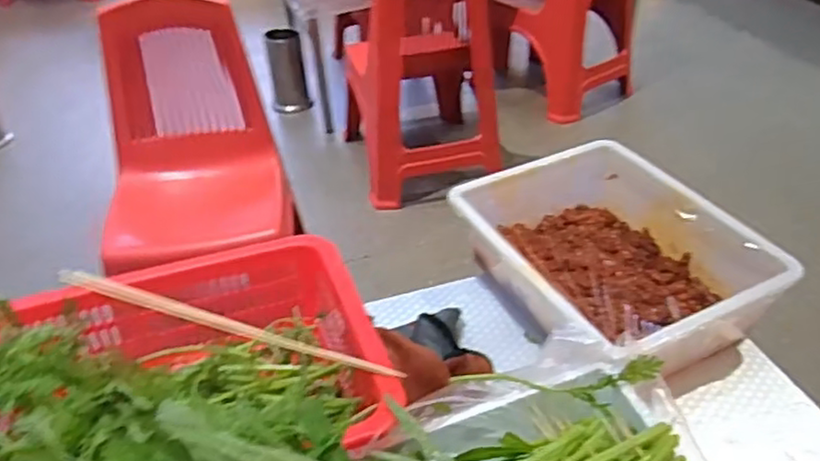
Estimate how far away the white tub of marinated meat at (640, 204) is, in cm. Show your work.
Endpoints: (481, 177), (734, 343)
Physical span ~ 33.6 cm
Span in pixels = sqrt((734 - 481)**2 + (343 - 177)**2) = 303 px
Focal length ~ 690 px
Distance = focal length * physical span / span in pixels = 690 * 33.6 / 303 = 76.5 cm
